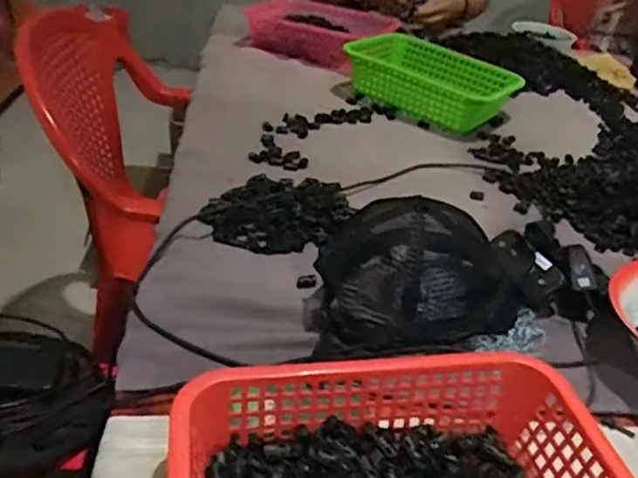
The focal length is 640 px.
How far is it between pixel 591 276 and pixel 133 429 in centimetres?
50.0

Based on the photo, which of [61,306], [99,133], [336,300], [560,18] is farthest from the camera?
[560,18]

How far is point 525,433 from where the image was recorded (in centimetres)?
51.2

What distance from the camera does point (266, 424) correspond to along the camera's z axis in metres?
0.48

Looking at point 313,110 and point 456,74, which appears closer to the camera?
point 313,110

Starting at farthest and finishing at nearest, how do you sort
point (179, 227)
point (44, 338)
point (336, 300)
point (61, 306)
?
point (61, 306)
point (44, 338)
point (179, 227)
point (336, 300)

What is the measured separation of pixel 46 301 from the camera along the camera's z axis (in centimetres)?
130.7

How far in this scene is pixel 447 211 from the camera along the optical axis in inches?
25.71

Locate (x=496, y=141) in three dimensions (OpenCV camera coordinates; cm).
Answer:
(29.8, -16.4, 107.6)

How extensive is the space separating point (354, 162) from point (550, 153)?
1.154ft

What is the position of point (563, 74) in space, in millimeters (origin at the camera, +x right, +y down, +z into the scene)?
(525, -353, 1373)

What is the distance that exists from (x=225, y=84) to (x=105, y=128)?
0.689 feet

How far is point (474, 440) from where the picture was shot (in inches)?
20.26

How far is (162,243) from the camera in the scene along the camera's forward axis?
27.99 inches

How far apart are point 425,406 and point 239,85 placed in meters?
0.71

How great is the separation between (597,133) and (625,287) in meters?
0.57

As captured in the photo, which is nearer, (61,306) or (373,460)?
(373,460)

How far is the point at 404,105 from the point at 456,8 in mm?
650

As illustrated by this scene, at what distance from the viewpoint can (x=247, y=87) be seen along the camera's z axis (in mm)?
1059

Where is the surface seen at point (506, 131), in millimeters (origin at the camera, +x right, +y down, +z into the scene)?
(331, -190, 1127)

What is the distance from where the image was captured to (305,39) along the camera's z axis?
4.120ft

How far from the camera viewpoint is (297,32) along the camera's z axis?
1250 mm

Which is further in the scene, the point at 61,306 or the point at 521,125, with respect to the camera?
the point at 61,306
